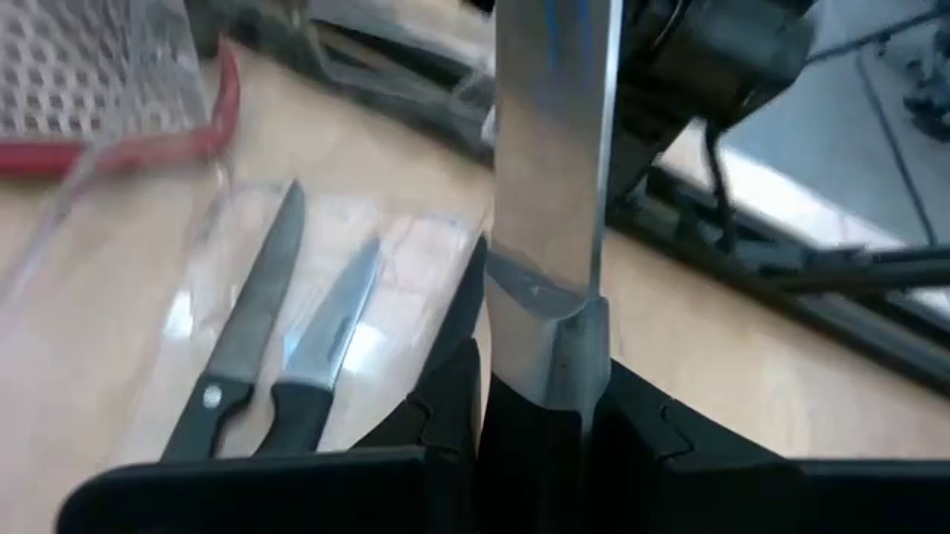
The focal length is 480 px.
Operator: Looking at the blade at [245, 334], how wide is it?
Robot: 0.018 m
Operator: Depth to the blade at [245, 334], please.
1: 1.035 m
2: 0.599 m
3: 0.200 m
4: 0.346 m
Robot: 3: 0.200 m
